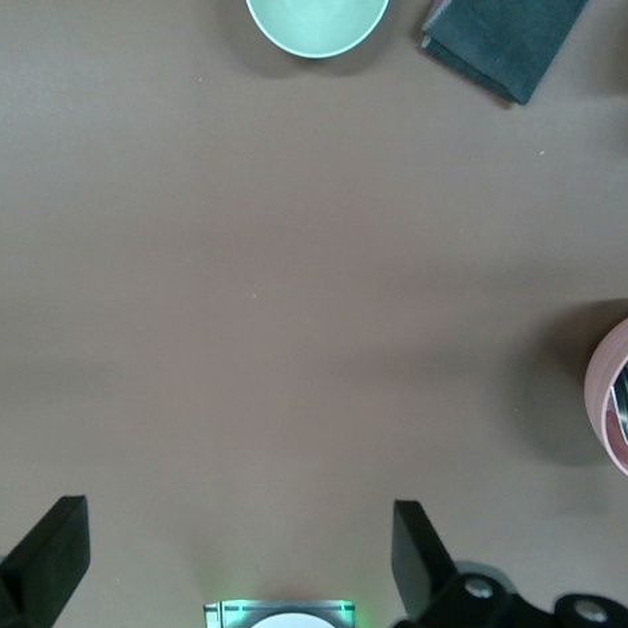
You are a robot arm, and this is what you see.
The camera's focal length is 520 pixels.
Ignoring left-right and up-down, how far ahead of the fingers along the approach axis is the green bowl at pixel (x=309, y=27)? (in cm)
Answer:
32.8
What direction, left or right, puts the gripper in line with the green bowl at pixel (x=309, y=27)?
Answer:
right
